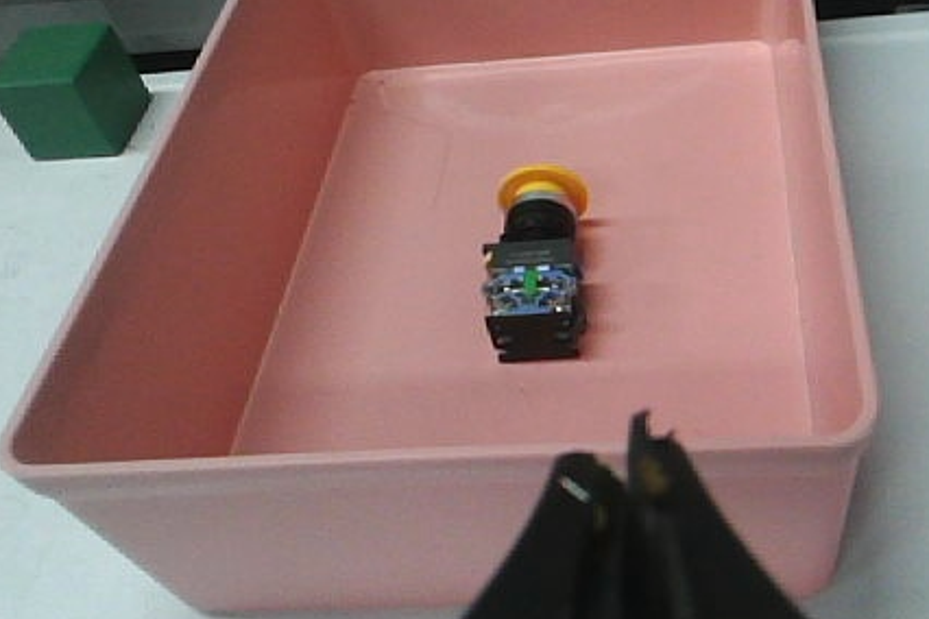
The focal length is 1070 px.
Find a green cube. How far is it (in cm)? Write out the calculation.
Pixel: (66, 88)
Opposite edges: (33, 29), (103, 155)
Apparent size = √((103 - 33)² + (155 - 29)²) = 144 px
Physical size ≈ 7.4 cm
Depth = focal length · physical size / apparent size = 1070 · 7.4 / 144 = 55.0 cm
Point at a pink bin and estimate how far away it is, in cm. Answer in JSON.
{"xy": [273, 404], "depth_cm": 42.2}
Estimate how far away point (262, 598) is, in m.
0.353
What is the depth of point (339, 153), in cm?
52.8
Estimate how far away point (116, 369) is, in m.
0.345
